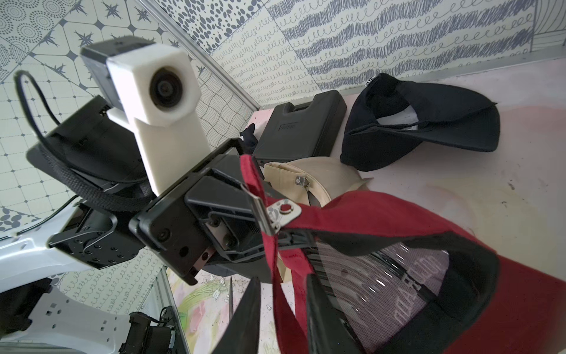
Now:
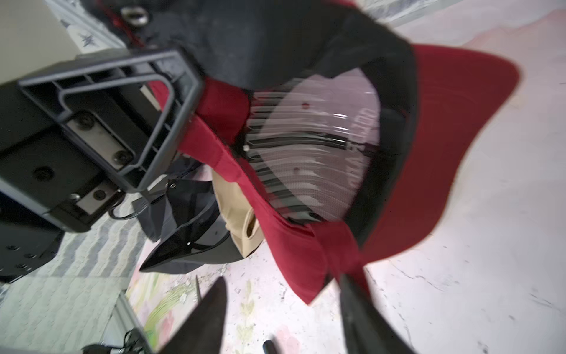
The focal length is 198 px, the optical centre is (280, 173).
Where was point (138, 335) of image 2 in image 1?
[172, 314]
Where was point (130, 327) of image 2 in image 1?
[166, 303]
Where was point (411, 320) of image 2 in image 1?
out of view
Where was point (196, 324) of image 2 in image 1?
on the gripper
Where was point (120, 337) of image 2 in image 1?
[157, 311]
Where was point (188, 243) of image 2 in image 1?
hidden
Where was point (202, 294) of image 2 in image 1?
[234, 297]
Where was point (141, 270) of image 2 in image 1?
hidden
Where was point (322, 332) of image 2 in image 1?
out of view
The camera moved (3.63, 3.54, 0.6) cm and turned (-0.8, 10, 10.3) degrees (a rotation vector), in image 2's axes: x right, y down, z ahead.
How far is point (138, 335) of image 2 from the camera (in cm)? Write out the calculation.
In image 1: (172, 314)
Lens distortion: small, but non-square pixels can throw off triangulation
Depth by eye ≈ 52.1 cm
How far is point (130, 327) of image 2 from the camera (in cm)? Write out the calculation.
In image 1: (166, 303)
Lens distortion: small, but non-square pixels can throw off triangulation
Depth by eye ≈ 57.6 cm
